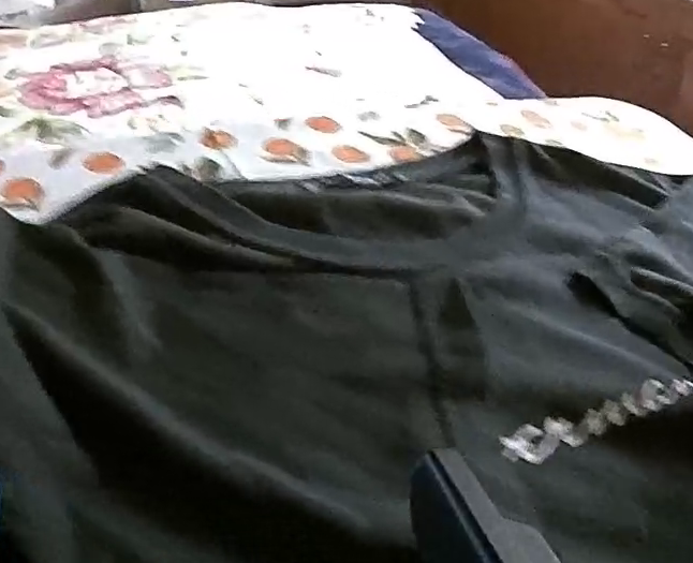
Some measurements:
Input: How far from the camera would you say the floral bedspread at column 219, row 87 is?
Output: 1002 mm, roughly.
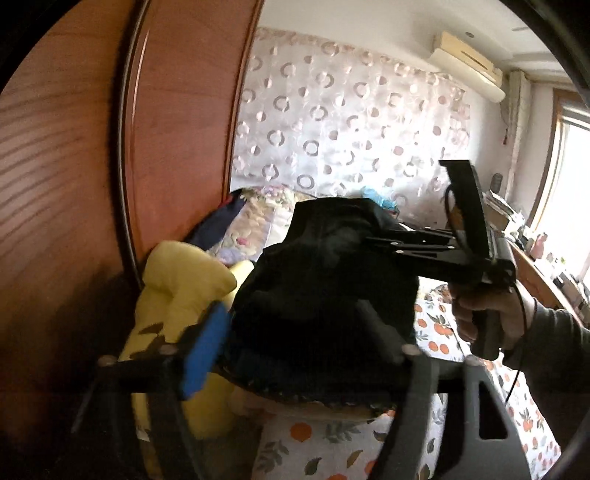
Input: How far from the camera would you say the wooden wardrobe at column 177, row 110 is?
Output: 480 mm, roughly.
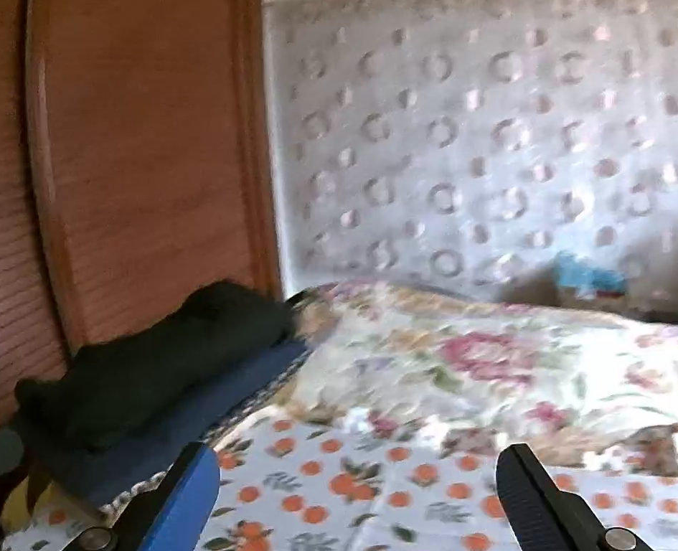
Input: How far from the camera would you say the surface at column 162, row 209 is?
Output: 949 mm, roughly.
